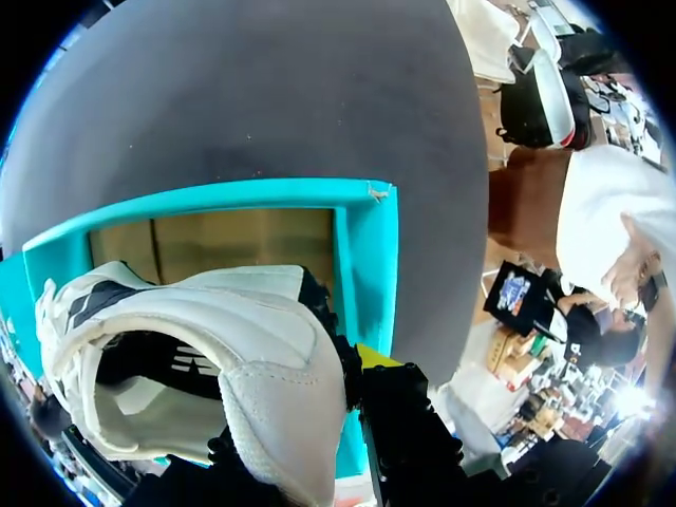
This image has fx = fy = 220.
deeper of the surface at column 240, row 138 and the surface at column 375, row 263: The surface at column 240, row 138
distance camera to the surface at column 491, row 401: 1.868 m
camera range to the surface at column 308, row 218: 0.226 m
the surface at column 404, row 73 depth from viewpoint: 0.206 m
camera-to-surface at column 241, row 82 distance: 0.178 m
